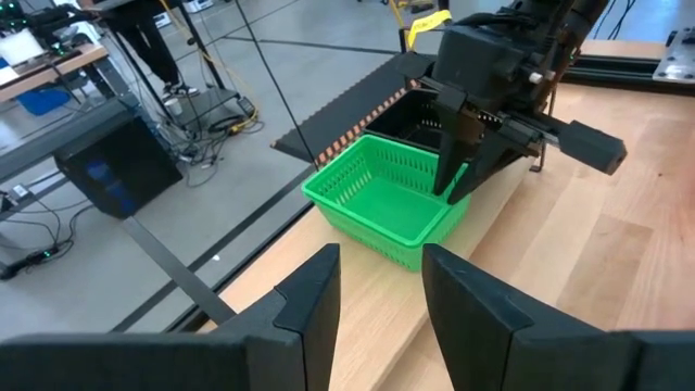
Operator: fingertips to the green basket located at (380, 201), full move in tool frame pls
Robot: right by 0.025 metres / down by 0.092 metres / forward by 0.302 metres
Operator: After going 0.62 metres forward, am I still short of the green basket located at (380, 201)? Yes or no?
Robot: no
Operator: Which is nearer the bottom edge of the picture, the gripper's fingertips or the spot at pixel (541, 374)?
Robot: the spot at pixel (541, 374)
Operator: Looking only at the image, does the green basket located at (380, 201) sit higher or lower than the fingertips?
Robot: higher
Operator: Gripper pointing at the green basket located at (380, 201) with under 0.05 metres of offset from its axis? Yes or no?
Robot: no
